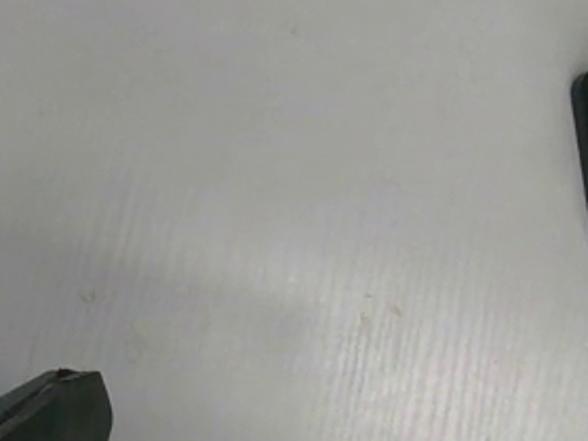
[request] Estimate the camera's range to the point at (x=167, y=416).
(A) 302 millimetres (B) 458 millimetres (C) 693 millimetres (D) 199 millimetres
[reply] (A) 302 millimetres
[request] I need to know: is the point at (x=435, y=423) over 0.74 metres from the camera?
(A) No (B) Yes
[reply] (A) No
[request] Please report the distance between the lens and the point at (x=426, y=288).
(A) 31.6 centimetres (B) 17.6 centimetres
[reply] (A) 31.6 centimetres
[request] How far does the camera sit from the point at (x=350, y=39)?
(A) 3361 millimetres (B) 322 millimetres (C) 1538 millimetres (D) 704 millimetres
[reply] (B) 322 millimetres
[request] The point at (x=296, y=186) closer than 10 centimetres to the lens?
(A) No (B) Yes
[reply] (A) No
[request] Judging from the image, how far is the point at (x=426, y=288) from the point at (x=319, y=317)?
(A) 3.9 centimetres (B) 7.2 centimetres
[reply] (A) 3.9 centimetres
